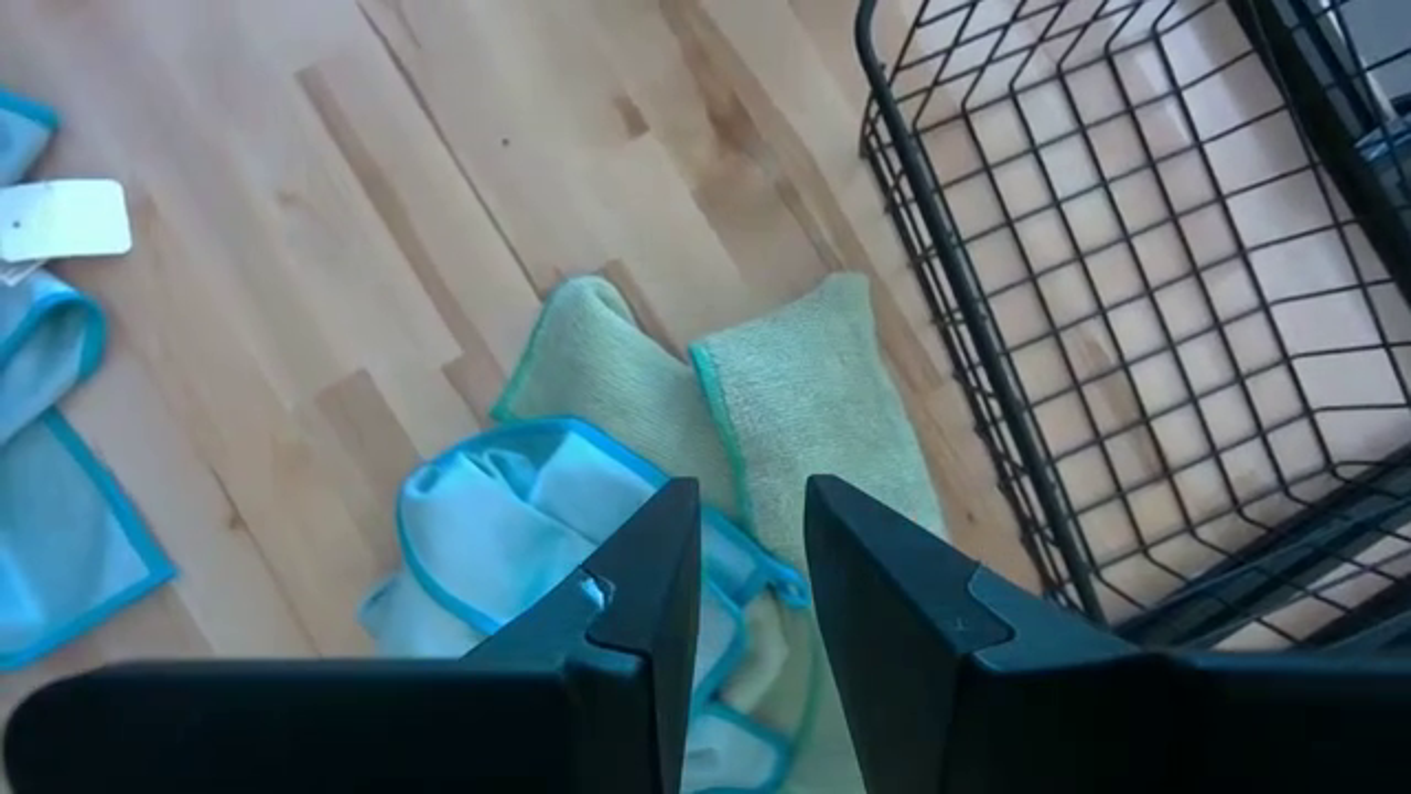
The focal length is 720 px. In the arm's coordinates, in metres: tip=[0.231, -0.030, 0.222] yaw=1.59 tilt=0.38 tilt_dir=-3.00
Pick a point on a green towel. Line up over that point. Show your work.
Green towel: pixel (805, 398)
Spot straight below the gripper: (751, 447)
Gap right in the picture ≈ 0.021 m
Gap up in the picture ≈ 0.020 m
Picture right, in the arm's axes = (cos(yaw), sin(yaw)) = (cos(1.59), sin(1.59)) = (-0.019, 1.000)
Picture up, in the arm's axes = (-sin(yaw), cos(yaw)) = (-1.000, -0.019)
Move = gap right × picture right + gap up × picture up = 0.021 × (-0.019, 1.000) + 0.020 × (-1.000, -0.019) = (-0.020, 0.021) m
New position = tip + move = (0.231, -0.030) + (-0.020, 0.021) = (0.211, -0.009) m
Distance to move = √((-0.020)² + 0.021²) = 0.029 m
Lined up already (within 0.02 m)? 0.029 ≥ 0.02, so no
